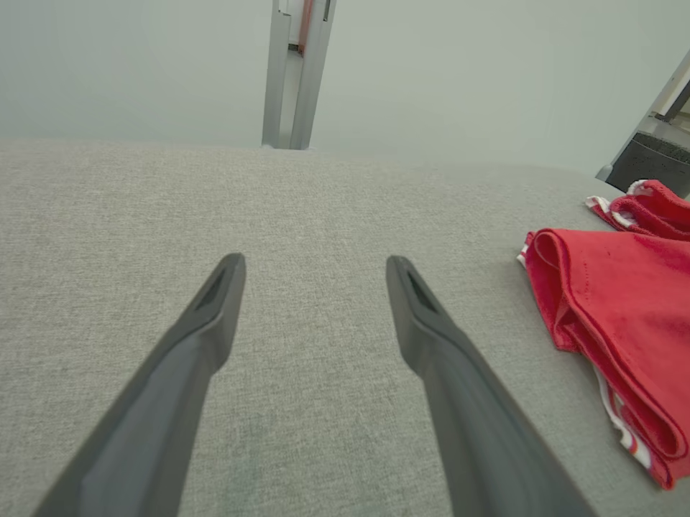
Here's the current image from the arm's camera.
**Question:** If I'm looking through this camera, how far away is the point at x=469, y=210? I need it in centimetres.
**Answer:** 35.0

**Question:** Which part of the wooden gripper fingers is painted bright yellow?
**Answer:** None of it, because the gripper fingers are plain dark grey.

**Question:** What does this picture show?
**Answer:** A two-fingered gripper reaches over a grey surface with folded fabric with white trim at the right side.

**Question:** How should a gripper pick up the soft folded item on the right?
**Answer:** Pinch a folded edge gently.

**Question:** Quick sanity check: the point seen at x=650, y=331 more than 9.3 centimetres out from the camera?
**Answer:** yes

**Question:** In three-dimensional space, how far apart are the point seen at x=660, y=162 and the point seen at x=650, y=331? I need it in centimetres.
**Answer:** 119.2

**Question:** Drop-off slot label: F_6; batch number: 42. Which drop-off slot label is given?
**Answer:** The drop-off slot label is F_6.

